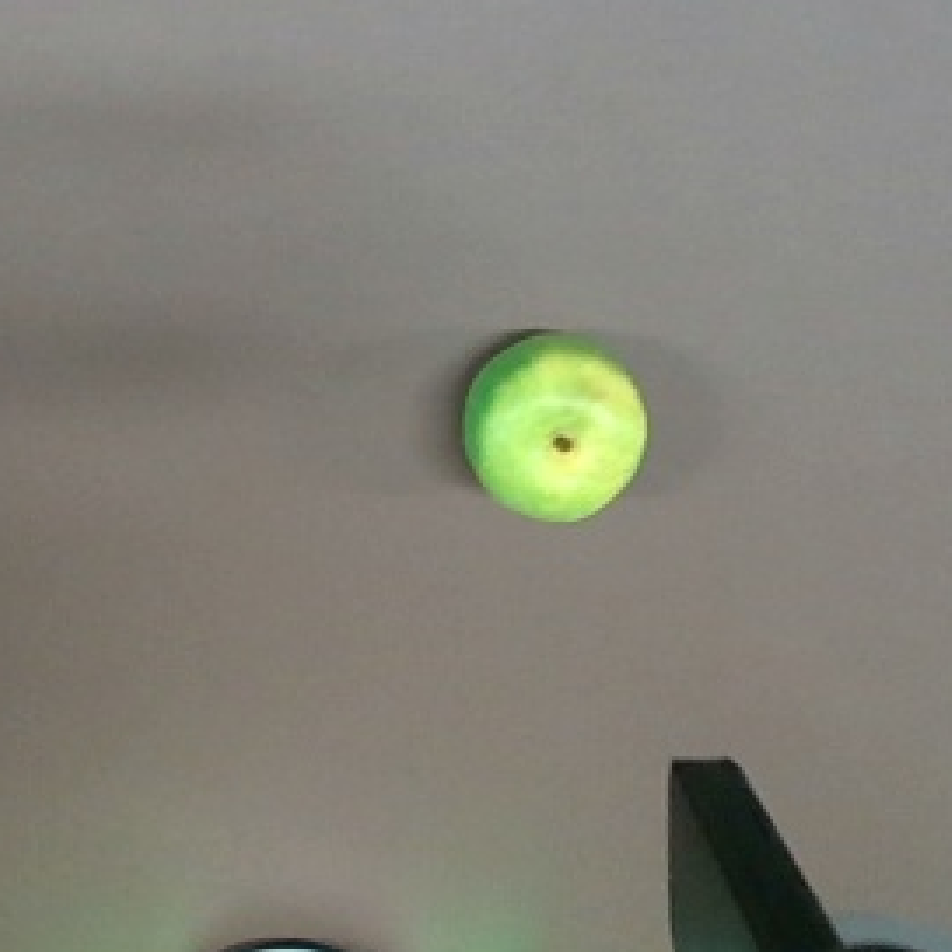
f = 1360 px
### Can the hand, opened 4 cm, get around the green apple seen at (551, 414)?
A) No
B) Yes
A)

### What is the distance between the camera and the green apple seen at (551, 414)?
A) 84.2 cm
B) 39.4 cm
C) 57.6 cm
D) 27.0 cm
C)

